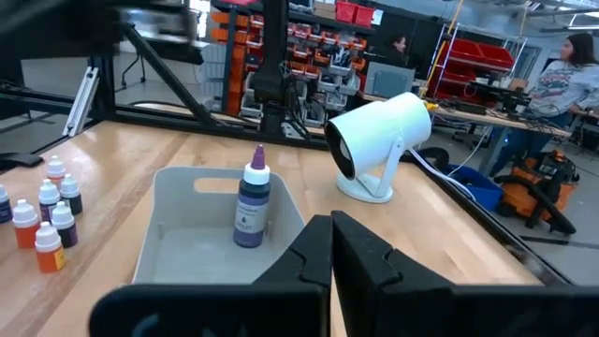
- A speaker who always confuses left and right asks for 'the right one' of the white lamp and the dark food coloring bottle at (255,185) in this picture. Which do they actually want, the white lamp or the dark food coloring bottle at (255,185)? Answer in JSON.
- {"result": "the dark food coloring bottle"}
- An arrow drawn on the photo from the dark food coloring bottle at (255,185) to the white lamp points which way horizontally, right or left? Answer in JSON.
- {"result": "right"}
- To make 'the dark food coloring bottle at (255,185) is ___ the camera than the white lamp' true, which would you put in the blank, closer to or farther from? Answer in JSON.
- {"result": "closer to"}
